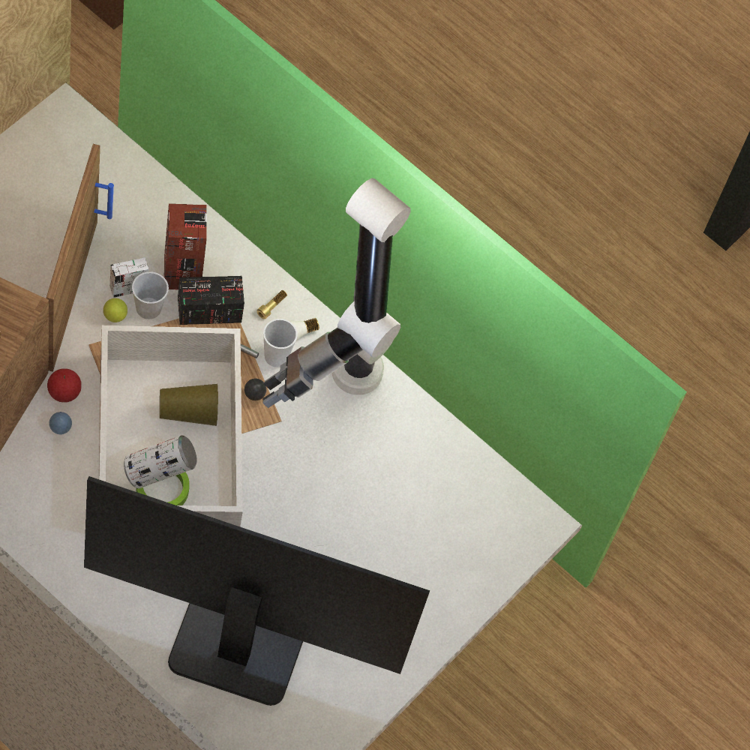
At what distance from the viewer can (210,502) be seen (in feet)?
15.22

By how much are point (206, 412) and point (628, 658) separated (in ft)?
3.84

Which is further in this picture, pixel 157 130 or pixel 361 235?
pixel 157 130

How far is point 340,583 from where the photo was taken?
4120 mm

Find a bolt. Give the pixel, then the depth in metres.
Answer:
[271,305], 4.833 metres

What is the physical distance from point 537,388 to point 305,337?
46.9 centimetres

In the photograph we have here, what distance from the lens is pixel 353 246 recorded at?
16.535 ft

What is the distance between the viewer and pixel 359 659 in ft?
14.35

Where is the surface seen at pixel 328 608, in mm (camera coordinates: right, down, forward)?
(-79, 398, 4224)

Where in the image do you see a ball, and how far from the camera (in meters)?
(115, 310), 4.759 meters

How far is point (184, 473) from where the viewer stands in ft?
15.20

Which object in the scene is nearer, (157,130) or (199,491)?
(199,491)

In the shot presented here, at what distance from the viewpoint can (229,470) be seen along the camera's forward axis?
15.335 ft

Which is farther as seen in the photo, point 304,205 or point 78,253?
point 304,205

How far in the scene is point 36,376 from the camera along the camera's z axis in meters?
4.65

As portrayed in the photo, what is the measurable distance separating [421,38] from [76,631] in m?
2.27

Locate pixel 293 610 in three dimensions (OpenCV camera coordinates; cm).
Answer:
(-14.0, 40.7, 427.8)

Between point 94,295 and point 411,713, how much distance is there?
110.4cm

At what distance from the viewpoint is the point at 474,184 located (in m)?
5.76
